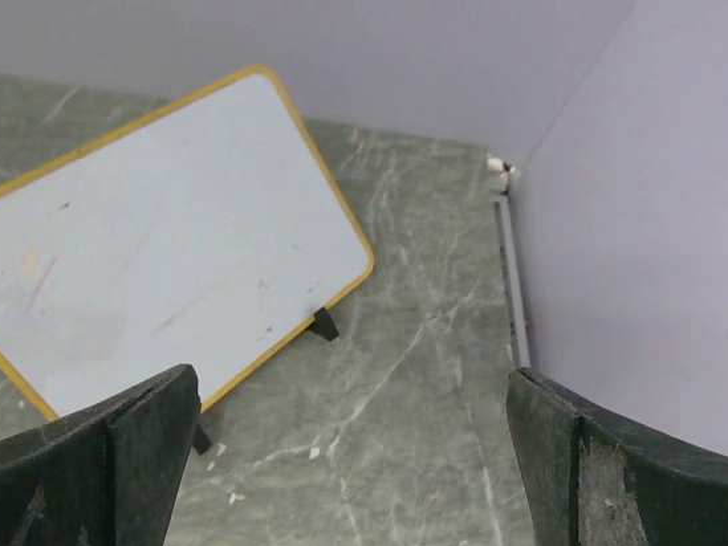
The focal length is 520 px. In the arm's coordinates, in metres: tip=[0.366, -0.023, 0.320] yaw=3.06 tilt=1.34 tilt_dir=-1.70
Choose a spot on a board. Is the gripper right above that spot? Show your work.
Board: pixel (190, 237)
Going straight down, the gripper lands at: (299, 499)
Offset right in the image: about -0.102 m
Offset up in the image: about 0.183 m
Image right, in the arm's axes = (cos(yaw), sin(yaw)) = (cos(3.06), sin(3.06)) = (-0.997, 0.082)
Image up, in the arm's axes = (-sin(yaw), cos(yaw)) = (-0.082, -0.997)
Move = offset right * image right + offset up * image up = -0.102 * (-0.997, 0.082) + 0.183 * (-0.082, -0.997) = (0.087, -0.191) m
New position = tip + move = (0.366, -0.023) + (0.087, -0.191) = (0.453, -0.214) m
Distance to move = sqrt(0.087^2 + (-0.191)^2) = 0.210 m
Lined up (within 0.02 m)? 0.210 >= 0.02, so no
